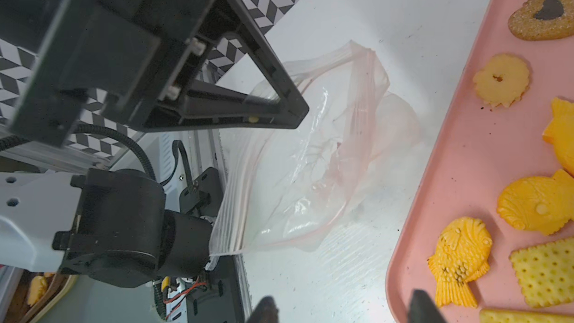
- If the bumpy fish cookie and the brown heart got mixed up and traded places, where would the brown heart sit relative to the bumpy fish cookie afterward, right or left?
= left
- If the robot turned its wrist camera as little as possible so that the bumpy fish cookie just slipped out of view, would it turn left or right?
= left
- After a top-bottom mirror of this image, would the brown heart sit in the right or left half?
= right
